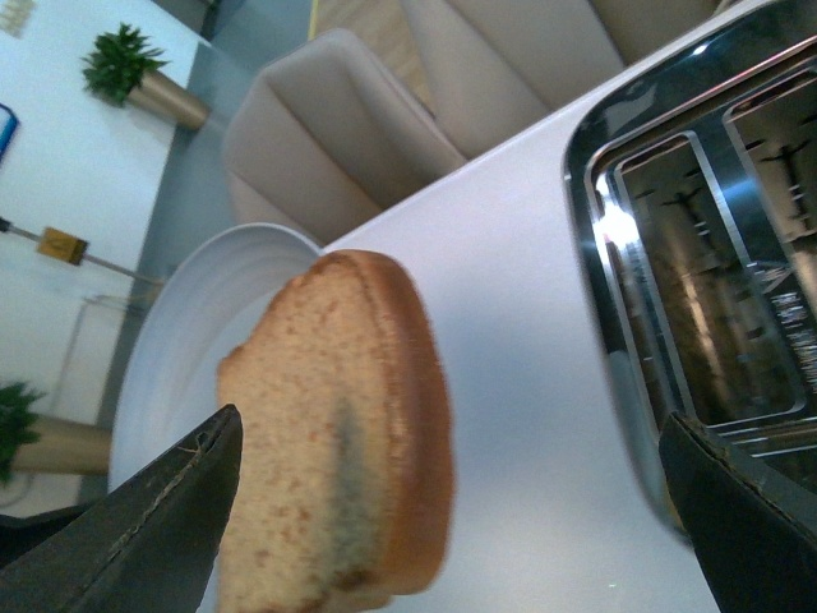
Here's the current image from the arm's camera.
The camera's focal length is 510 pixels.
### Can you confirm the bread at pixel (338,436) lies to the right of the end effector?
no

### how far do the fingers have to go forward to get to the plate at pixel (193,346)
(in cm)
In the pointing direction, the distance still to close between the jaws and the plate at pixel (193,346) is 17.2 cm.

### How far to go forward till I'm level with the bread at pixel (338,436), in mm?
Looking down the gripper's axis, the fingertips are behind the bread at pixel (338,436) by 30 mm.

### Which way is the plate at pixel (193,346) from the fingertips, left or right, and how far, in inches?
The horizontal offset in the image from the tool tip to the plate at pixel (193,346) is 5.3 in to the left.

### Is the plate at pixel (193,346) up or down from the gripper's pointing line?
For pointing at the plate at pixel (193,346), the required vertical shift in the gripper's frame is down.

